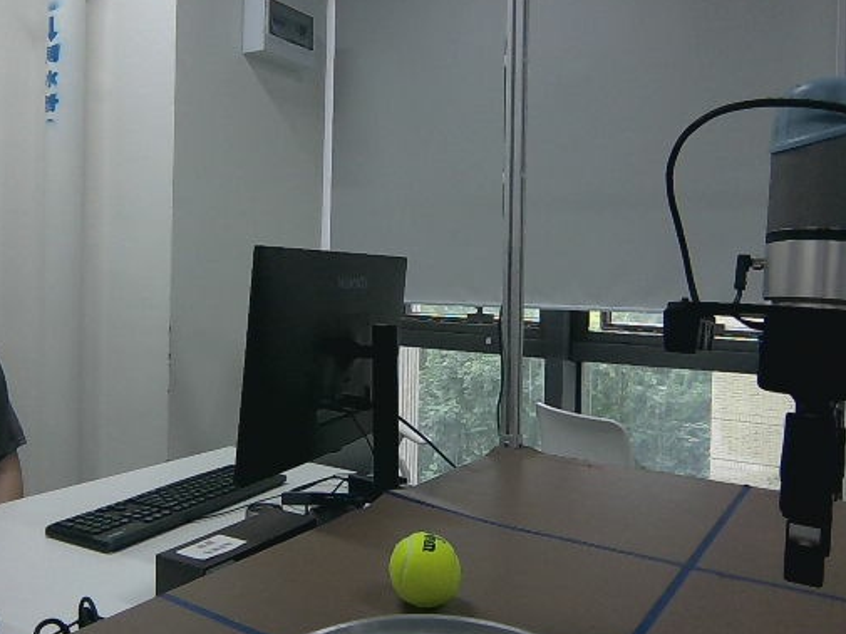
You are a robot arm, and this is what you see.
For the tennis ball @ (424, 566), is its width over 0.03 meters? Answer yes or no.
Yes
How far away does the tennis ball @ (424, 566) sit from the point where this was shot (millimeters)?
722
